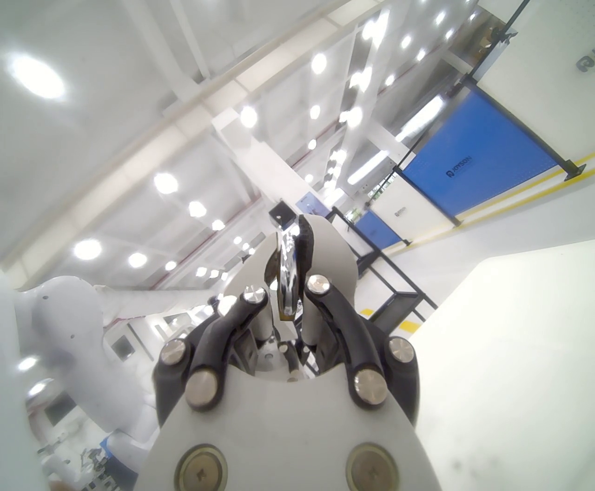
Which is the closer of the two, the small dark block near (281, 215) or the surface at (399, 104)? Format: JSON
Answer: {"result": "small dark block near (281, 215)"}
Give me the depth of the surface at (490, 117). (in centimetres) Round it. Format: JSON
Answer: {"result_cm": 181}
Where along the depth axis is the surface at (321, 157), counting from the camera? (in centimetres) Round it. Format: JSON
Answer: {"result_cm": 475}
Which is the far one, the surface at (241, 188) or the surface at (171, 119)? Format: JSON
Answer: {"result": "surface at (241, 188)"}
Work out how far the surface at (390, 137) is from the camera's viewpoint. (in centimetres) Round it. Format: JSON
Answer: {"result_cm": 457}
how far is the small dark block near (281, 215) from the surface at (527, 381) in real life
(in centimetres) Round it. Format: JSON
Answer: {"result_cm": 208}
In this picture, how far from the camera is the surface at (527, 381)? (in centimetres) Round it. Format: JSON
Answer: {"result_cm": 25}
